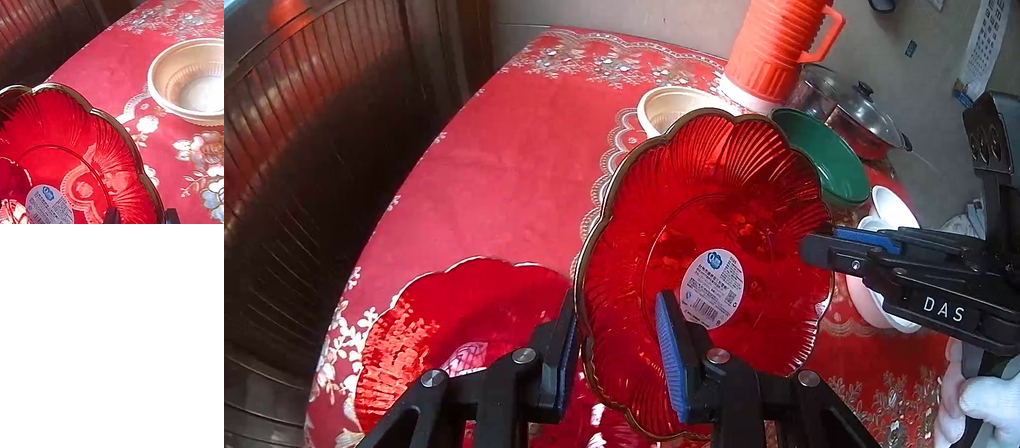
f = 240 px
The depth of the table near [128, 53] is 43.2 cm.
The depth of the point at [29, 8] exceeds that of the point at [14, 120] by 44.0 cm.
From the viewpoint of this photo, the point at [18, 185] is 16.7 cm away.
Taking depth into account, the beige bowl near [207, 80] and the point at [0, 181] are 28.4 cm apart.
